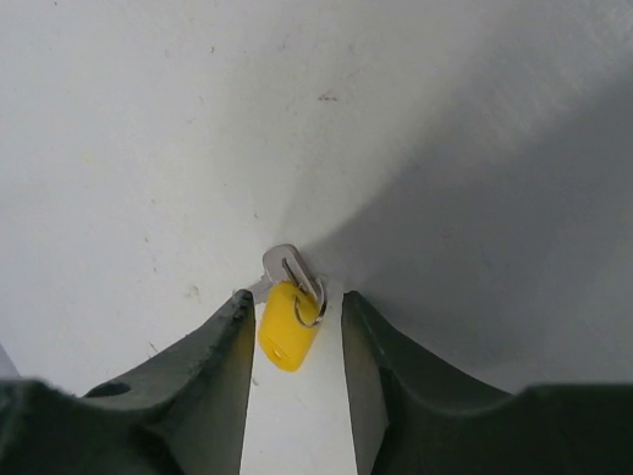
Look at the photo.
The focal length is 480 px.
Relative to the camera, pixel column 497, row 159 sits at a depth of 0.102 m.
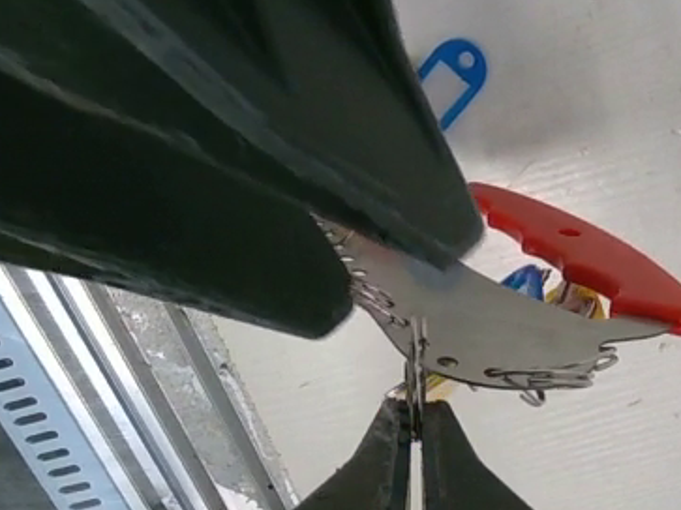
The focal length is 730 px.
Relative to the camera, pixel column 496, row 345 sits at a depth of 0.145 m.
